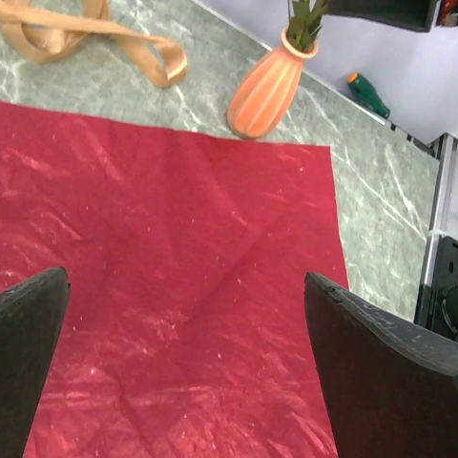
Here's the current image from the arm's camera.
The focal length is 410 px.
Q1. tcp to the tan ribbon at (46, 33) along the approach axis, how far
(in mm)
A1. That'd be 351 mm.

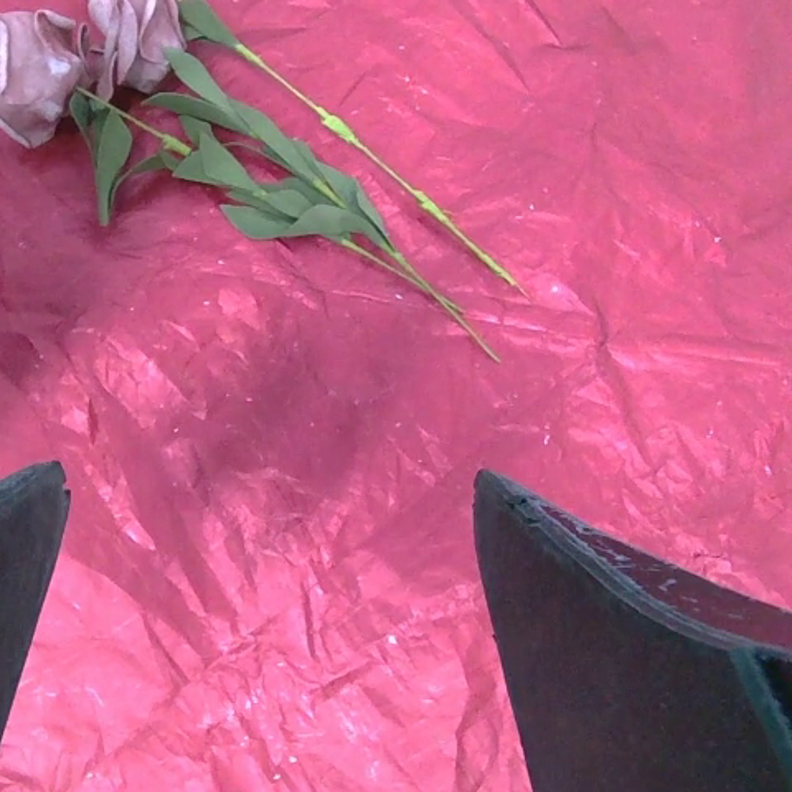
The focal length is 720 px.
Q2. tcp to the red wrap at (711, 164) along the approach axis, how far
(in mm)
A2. That'd be 201 mm.

